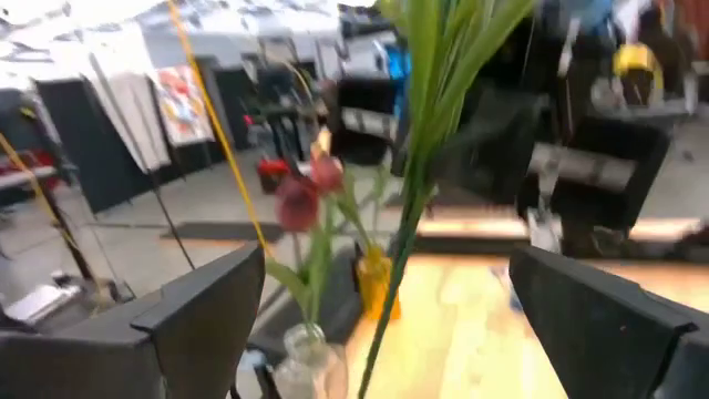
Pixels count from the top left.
the held stem seen at 415,208 left-right relation to gripper ... right
distance from camera to the held stem seen at 415,208 ... 16.0 cm
